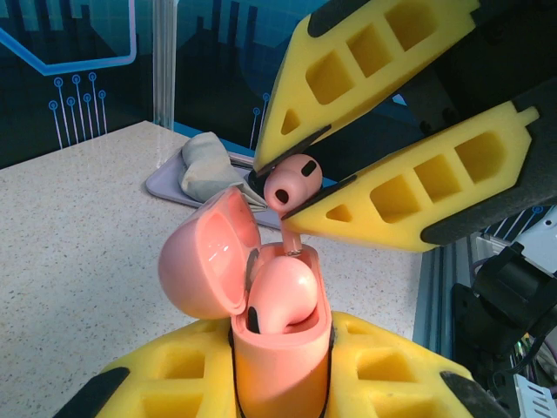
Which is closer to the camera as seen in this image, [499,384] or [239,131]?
[499,384]

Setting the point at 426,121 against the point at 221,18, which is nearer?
the point at 426,121

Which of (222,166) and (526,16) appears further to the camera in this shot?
(222,166)

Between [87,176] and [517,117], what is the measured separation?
66.1 centimetres

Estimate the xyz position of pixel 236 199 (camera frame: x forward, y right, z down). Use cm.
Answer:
(9.2, -1.1, -0.2)

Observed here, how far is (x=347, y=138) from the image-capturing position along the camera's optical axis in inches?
28.69

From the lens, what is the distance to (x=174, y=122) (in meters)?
0.90

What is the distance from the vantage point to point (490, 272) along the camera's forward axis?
383mm

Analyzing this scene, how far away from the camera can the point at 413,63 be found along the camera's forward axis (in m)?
0.08

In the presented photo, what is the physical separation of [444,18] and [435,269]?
57.0 cm

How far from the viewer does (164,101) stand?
33.68 inches

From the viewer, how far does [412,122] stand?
662 millimetres

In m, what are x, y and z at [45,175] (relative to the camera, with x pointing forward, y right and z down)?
(0.583, -0.404, -0.057)

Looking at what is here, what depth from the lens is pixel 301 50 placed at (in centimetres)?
8.4

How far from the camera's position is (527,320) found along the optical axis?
35.5 cm

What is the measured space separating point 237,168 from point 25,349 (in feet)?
1.57

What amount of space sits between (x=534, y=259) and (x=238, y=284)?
40.0cm
